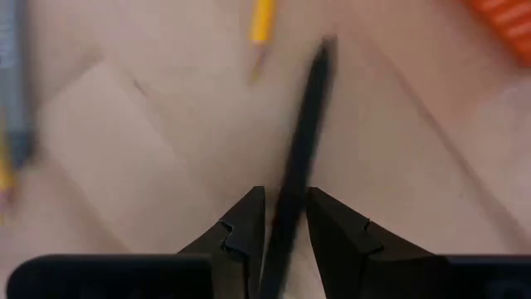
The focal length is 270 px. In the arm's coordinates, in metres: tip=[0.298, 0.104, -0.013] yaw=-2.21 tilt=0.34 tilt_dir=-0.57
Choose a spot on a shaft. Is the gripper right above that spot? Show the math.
Shaft: pixel (289, 191)
Going straight down, the gripper lands at: (290, 197)
Offset right in the picture ~ 0.000 m
Offset up in the picture ~ 0.002 m
Picture right, in the arm's axes = (cos(yaw), sin(yaw)) = (cos(-2.21), sin(-2.21)) = (-0.597, -0.803)
Picture up, in the arm's axes = (-sin(yaw), cos(yaw)) = (0.803, -0.597)
Move = offset right * picture right + offset up * picture up = 0.000 * (-0.597, -0.803) + 0.002 * (0.803, -0.597) = (0.002, -0.001) m
Target = tip + move = (0.298, 0.104) + (0.002, -0.001) = (0.300, 0.103) m
Distance to move = sqrt(0.002**2 + (-0.001)**2) = 0.002 m
Lined up (within 0.02 m)? 0.002 < 0.02, so yes
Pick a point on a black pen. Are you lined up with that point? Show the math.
Black pen: pixel (303, 124)
Going straight down, the gripper lands at: (290, 197)
Offset right in the picture ~ 0.004 m
Offset up in the picture ~ 0.029 m
Picture right, in the arm's axes = (cos(yaw), sin(yaw)) = (cos(-2.21), sin(-2.21)) = (-0.597, -0.803)
Picture up, in the arm's axes = (-sin(yaw), cos(yaw)) = (0.803, -0.597)
Move = offset right * picture right + offset up * picture up = 0.004 * (-0.597, -0.803) + 0.029 * (0.803, -0.597) = (0.021, -0.021) m
Target = tip + move = (0.298, 0.104) + (0.021, -0.021) = (0.319, 0.083) m
Distance to move = sqrt(0.021**2 + (-0.021)**2) = 0.030 m
Lined up (within 0.02 m)? 0.030 >= 0.02, so no
